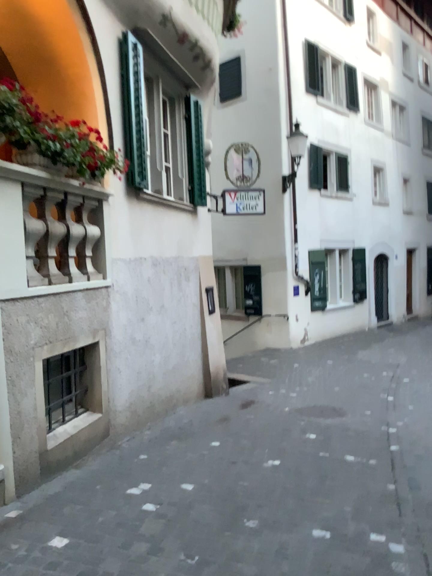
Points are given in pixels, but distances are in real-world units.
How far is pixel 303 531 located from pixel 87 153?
3.17 meters

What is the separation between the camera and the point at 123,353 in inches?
191

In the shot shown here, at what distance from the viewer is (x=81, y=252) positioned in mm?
4254

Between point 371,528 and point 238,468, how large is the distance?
1.27 metres

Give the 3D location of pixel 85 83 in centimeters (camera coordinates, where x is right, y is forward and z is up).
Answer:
(-124, 455, 190)

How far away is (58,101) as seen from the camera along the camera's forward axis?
178 inches

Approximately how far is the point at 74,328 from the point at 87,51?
2.57m

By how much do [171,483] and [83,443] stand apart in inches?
38.1

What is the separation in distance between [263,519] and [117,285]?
104 inches

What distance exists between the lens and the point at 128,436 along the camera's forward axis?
476cm

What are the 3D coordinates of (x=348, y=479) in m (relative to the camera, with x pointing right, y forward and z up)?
(1.08, 3.84, -1.59)

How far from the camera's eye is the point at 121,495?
3.37 metres

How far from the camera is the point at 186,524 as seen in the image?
2.95 metres

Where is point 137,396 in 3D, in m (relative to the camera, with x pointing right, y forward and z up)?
(-0.81, 4.98, -1.20)

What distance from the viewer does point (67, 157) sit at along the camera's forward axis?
3.66 m

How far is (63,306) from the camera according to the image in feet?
12.7

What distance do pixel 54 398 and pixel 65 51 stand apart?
10.1ft

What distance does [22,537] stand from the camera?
2695mm
